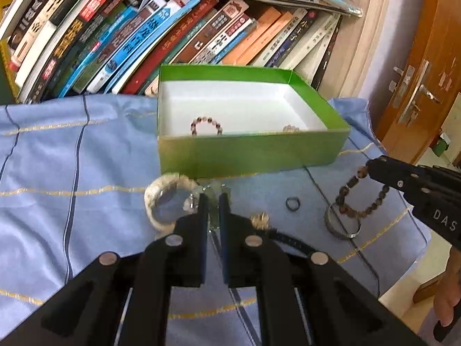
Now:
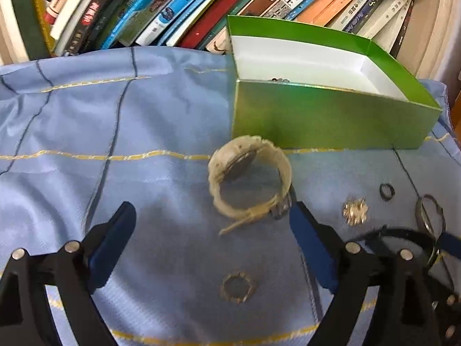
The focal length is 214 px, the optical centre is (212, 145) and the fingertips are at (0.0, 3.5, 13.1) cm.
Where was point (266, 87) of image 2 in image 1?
[182, 141]
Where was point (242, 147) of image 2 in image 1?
[164, 183]
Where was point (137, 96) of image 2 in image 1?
[90, 140]
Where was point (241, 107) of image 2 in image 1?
[162, 154]
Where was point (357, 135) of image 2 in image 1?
[269, 161]
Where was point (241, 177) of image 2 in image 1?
[170, 200]
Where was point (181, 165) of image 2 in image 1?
[126, 196]
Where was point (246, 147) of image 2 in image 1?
[167, 183]
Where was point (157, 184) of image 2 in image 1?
[110, 211]
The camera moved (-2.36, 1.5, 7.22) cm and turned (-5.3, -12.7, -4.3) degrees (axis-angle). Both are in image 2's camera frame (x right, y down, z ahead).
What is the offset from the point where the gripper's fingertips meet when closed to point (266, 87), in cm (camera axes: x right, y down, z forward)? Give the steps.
Match in image 1: (182, 141)
Lens distortion: too large to triangulate
Depth ≈ 14.5 cm
Right of the camera ≈ 3.9 cm
Down from the camera ≈ -4.2 cm
Offset = (right, down, depth) - fingertips = (3.9, -4.2, 14.5) - (0.0, 3.5, 13.1) = (3.9, -7.7, 1.4) cm
Is that point where the fingertips would close? no
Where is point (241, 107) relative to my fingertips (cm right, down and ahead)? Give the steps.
Match in image 1: (162, 154)
Lens distortion: small
With the camera's turn undone = (162, 154) rotated by (5.3, 12.7, 4.3) degrees = (210, 132)
Shift in x = 210 - 241 = -31 px
Pixels from centre = 210 - 212 = -2 px
Depth = (focal length · move right - pixels from centre · move ahead) / shift = (214 · (-2.36) - (-2) · 7.22) / (-31) = (-505.04 - (-14.44)) / (-31) = -490.6 / (-31) = 15.8 cm
Right of the camera = (x - centre x) · depth / focal length = (241 - 212) · 15.8 / 214 = 2.1 cm
Down from the camera = (y - centre y) · depth / focal length = (107 - 145) · 15.8 / 214 = -2.8 cm
Offset = (right, down, depth) - fingertips = (2.1, -2.8, 15.8) - (0.0, 3.5, 13.1) = (2.1, -6.3, 2.7) cm
Is that point where the fingertips would close? no
